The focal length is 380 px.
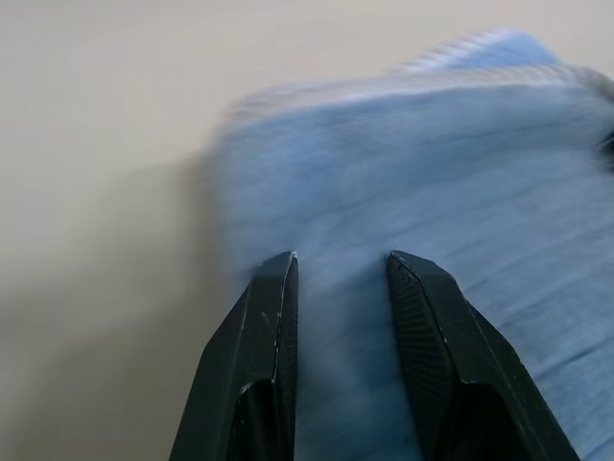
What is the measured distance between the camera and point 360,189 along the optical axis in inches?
4.26

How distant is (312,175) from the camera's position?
105 millimetres

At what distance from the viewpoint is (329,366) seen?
84 millimetres

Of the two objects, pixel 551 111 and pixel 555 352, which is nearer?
pixel 555 352

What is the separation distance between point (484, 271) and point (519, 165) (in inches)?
1.67

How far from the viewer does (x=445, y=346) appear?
0.206 ft

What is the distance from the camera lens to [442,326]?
0.065 metres

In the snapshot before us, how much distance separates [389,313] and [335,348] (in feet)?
0.053

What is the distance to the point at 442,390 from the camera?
0.062 meters

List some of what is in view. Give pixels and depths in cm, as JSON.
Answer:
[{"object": "towel", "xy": [433, 182], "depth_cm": 11.3}]

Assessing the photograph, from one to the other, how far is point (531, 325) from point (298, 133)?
77 millimetres

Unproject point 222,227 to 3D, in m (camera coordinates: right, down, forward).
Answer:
(-0.022, -0.001, 0.099)

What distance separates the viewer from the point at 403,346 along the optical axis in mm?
81

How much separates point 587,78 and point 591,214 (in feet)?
0.159

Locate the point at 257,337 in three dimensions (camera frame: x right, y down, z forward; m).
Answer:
(-0.008, 0.018, 0.065)

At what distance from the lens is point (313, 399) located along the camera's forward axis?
0.080 m

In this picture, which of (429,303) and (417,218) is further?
(417,218)
